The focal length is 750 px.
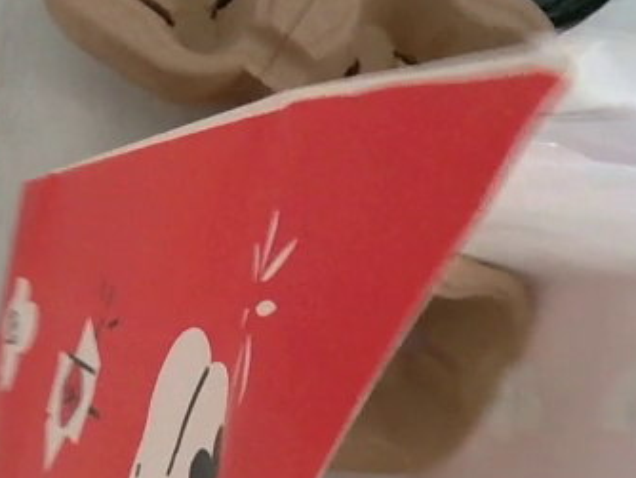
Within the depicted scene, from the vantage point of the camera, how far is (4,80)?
342mm

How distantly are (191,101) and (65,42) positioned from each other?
0.308ft

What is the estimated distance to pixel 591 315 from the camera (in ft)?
0.980

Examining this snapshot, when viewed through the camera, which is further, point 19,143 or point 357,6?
point 19,143

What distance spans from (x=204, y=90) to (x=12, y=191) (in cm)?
11.8

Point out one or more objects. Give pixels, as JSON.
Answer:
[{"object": "red bag panel", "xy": [238, 309]}]

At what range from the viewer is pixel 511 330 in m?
0.308

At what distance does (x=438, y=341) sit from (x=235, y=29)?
0.150m

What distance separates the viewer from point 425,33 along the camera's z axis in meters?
0.328

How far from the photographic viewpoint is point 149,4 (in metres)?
0.313

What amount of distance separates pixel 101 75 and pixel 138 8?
0.286 feet

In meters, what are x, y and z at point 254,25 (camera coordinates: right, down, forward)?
(-0.025, -0.081, 0.287)

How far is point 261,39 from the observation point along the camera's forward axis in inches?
11.31

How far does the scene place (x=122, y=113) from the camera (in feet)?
1.166

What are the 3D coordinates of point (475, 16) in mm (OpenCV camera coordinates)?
(61, -88, 313)

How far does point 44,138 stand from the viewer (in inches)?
13.58
